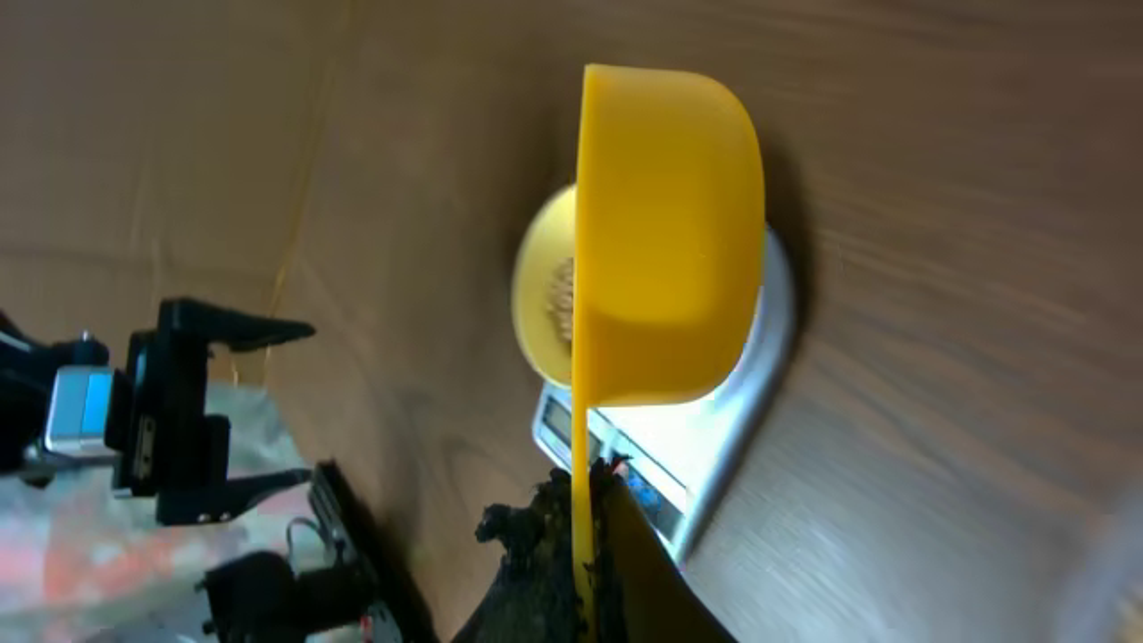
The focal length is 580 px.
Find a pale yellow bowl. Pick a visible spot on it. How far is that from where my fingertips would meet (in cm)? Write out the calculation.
Where the fingertips would meet: pixel (564, 531), depth ≈ 9.5 cm
Pale yellow bowl: pixel (549, 240), depth ≈ 36.1 cm
Ahead = object depth - fingertip depth = 36.1 - 9.5 = 26.6 cm
Right of the fingertips ≈ -1.0 cm
Down from the fingertips ≈ -8.4 cm
Distance = √(ahead² + right² + down²) = √(26.6² + (-1.0)² + (-8.4)²) = 27.9 cm
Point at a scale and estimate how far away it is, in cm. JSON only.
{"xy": [681, 440], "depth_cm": 34.2}
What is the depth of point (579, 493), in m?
0.085
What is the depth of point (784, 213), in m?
0.331
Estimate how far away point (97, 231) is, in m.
0.824
